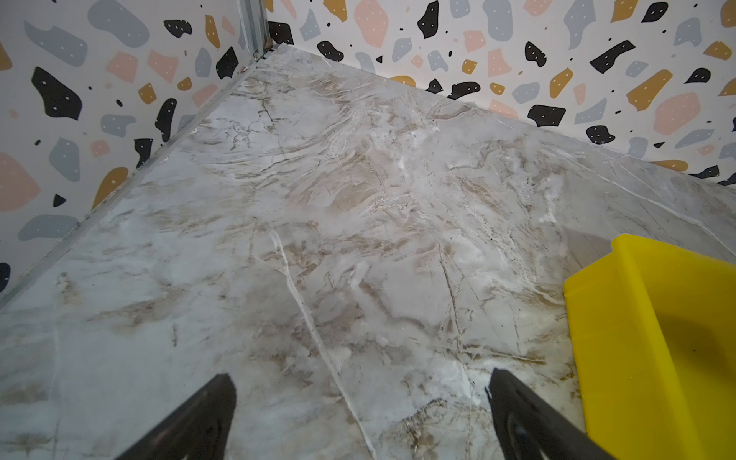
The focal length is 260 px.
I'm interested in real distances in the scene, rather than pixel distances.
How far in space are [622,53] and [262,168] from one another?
52.4cm

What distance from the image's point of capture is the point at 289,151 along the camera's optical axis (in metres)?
0.324

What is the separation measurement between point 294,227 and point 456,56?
1.271 ft

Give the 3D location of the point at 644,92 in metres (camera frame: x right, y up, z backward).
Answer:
(0.430, 0.215, -0.396)

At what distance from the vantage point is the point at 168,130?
1.200ft

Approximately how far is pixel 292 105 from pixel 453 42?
0.275m

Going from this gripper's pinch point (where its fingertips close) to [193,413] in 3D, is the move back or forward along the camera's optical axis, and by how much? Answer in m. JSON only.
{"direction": "back", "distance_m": 0.020}

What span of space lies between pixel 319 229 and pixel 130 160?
26.6 cm

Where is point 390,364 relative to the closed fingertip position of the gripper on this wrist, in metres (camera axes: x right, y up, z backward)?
(0.024, -0.044, -0.123)

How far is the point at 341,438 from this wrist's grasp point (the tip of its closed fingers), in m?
0.124

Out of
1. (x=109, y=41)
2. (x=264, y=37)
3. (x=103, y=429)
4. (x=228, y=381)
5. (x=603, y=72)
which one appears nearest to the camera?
(x=228, y=381)

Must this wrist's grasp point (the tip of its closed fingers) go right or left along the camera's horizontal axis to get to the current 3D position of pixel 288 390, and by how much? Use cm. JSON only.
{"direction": "left", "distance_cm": 5.6}

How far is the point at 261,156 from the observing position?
1.029 ft

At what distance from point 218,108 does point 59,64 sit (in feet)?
0.452

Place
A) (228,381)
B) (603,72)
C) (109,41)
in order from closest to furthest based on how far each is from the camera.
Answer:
(228,381)
(109,41)
(603,72)

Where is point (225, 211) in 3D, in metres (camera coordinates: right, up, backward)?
(-0.143, 0.030, -0.268)

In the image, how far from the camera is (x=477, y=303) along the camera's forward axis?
0.841 feet

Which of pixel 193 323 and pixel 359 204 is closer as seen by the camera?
pixel 193 323

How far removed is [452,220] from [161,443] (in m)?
0.296

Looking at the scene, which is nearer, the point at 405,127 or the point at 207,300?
the point at 207,300

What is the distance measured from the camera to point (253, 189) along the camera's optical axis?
0.288 metres

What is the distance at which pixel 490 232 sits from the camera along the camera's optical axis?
30.3 centimetres

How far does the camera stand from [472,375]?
8.72 inches

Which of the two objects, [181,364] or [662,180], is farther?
[662,180]

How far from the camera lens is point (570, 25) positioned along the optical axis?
0.364 meters

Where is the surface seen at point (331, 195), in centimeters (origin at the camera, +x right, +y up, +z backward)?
(-3.6, 5.0, -29.9)

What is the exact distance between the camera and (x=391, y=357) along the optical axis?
220 mm
